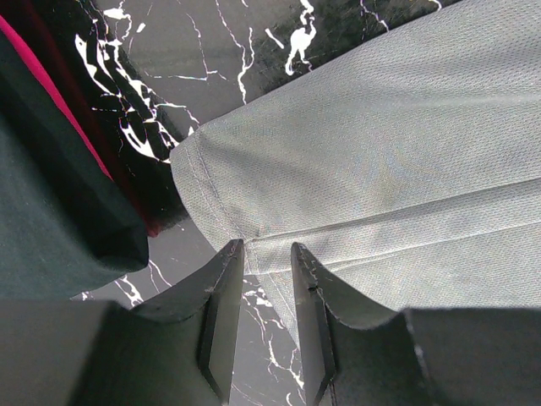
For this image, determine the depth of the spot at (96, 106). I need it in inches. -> about 8.0 inches
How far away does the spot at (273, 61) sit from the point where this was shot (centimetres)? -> about 15.5 centimetres
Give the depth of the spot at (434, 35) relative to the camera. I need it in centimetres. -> about 12.6 centimetres
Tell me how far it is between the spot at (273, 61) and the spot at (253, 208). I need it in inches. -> about 2.9 inches
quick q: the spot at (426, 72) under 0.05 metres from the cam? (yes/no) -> no
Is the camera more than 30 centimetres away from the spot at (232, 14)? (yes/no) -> no
